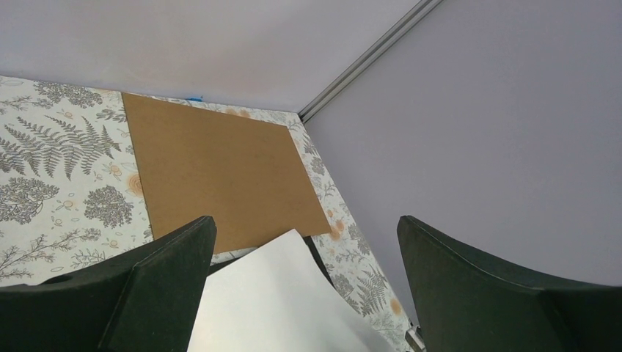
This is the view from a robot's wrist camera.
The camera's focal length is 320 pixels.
<question>I want to know how far the surface at (325, 148) is from the surface at (53, 75).
(1) 114 centimeters
(2) 65 centimeters</question>
<answer>2</answer>
<question>Depth-wise, which is further back, the surface at (243, 48) or the surface at (53, 75)?
(1) the surface at (53, 75)
(2) the surface at (243, 48)</question>
<answer>2</answer>
<question>Would you say the surface at (403, 55) is behind the surface at (163, 126), depth-wise, from the camera's view?
(1) No
(2) Yes</question>
<answer>2</answer>
<question>I need to know which of the surface at (325, 148) and the surface at (403, 70) is farther from the camera.
(1) the surface at (325, 148)
(2) the surface at (403, 70)</question>
<answer>1</answer>
<question>What depth does the camera see the surface at (579, 66) at?
(1) 29 centimeters
(2) 60 centimeters
(3) 124 centimeters
(4) 256 centimeters</question>
<answer>2</answer>
<question>Any idea how far the surface at (403, 70) is from the surface at (403, 55)?
(1) 2 centimeters
(2) 11 centimeters
(3) 6 centimeters
(4) 4 centimeters</question>
<answer>4</answer>
